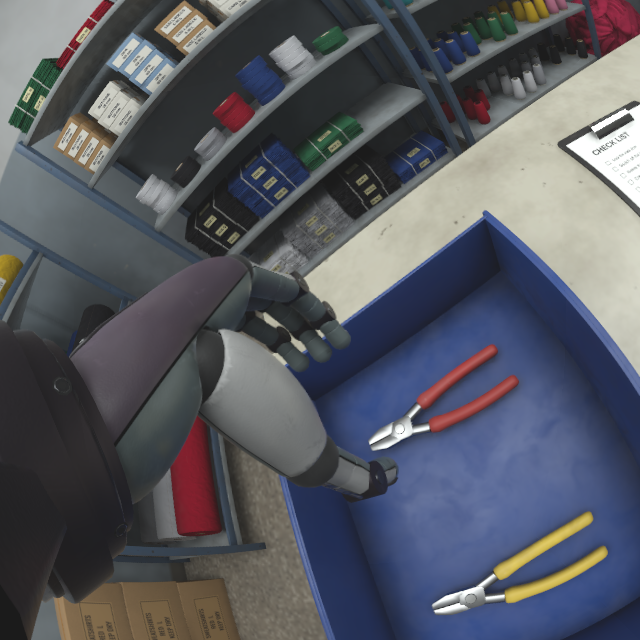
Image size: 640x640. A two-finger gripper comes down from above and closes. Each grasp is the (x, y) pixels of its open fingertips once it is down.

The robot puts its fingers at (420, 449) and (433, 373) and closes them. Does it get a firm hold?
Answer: Yes

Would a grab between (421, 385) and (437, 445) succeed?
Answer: Yes

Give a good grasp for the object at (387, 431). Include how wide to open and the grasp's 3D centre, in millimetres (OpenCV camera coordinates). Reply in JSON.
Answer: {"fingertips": [[425, 382], [454, 437]], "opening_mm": 71, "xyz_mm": [127, 94, 307]}

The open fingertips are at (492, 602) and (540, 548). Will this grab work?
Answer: No

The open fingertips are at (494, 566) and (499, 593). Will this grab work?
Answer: No

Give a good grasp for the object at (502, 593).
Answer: [[504, 547], [527, 604]]

